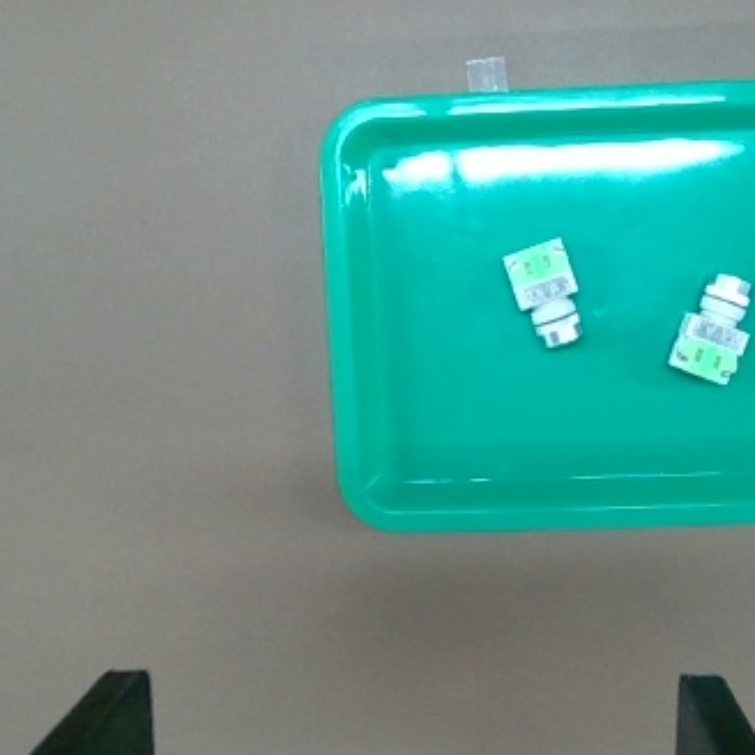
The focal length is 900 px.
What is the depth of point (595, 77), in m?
0.547
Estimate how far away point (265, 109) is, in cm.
55.9
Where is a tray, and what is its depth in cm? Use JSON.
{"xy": [470, 426], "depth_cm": 58.0}
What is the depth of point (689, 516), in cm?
55.4
